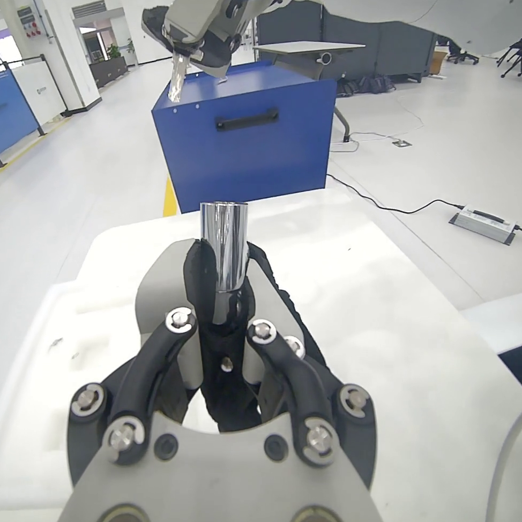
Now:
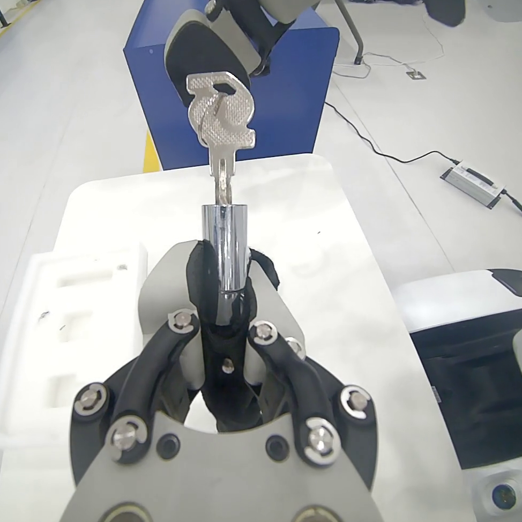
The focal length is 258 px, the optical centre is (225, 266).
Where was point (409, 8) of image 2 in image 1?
[383, 95]
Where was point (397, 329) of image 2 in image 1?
[467, 333]
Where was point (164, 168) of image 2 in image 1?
[182, 211]
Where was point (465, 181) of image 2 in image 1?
[476, 222]
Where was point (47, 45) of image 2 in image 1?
[78, 149]
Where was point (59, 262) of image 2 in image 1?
[78, 291]
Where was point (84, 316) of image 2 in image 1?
[101, 342]
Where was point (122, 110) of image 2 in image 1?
[141, 192]
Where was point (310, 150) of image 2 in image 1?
[323, 187]
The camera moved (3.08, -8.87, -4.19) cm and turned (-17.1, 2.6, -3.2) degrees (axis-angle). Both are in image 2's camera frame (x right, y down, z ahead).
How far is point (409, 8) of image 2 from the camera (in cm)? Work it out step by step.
Same point in image 1: (383, 95)
Lens distortion: too large to triangulate
Depth by eye ~ 259.0 cm
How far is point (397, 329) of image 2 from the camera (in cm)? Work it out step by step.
Same point in image 1: (467, 333)
Lens distortion: too large to triangulate
Depth by eye ~ 37.6 cm
